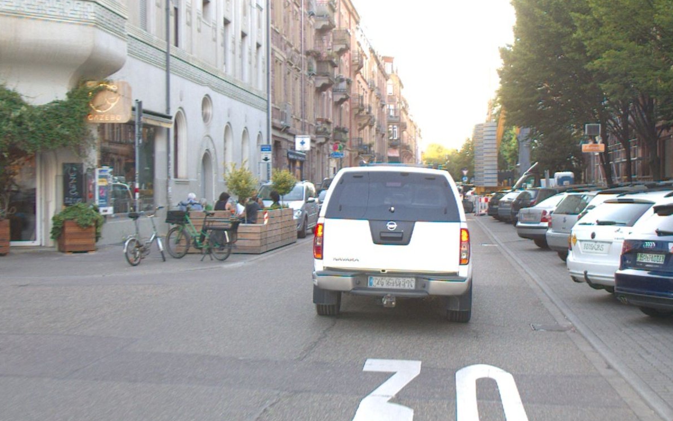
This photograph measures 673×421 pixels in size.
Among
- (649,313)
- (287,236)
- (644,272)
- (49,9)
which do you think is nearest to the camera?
(644,272)

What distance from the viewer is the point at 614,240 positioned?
39.9 feet

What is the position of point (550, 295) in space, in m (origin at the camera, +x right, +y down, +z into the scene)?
(3.14, 1.18, 13.35)

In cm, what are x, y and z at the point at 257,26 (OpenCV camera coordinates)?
(-348, -769, 3961)

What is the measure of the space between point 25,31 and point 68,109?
198 centimetres

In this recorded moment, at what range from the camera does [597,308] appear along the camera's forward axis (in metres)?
11.7

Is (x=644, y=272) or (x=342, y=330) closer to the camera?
(x=342, y=330)

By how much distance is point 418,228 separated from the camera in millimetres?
9706

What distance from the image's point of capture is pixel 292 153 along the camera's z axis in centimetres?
4787

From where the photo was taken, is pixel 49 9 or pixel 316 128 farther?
pixel 316 128

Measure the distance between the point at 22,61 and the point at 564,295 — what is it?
12005mm

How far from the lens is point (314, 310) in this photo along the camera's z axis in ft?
36.4

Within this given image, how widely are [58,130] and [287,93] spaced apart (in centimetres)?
2946

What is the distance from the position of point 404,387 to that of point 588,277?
6.30 meters

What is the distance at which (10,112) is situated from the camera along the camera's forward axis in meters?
18.1

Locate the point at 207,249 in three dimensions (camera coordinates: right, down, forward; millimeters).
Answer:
(-2661, 765, 18716)

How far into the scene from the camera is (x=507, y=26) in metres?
41.9

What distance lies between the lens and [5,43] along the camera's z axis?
18160 mm

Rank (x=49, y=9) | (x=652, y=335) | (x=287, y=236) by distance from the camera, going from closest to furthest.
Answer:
(x=652, y=335) → (x=49, y=9) → (x=287, y=236)

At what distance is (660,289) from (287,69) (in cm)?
3851

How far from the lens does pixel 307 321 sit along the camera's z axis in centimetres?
1038

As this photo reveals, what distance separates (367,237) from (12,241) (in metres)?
12.7
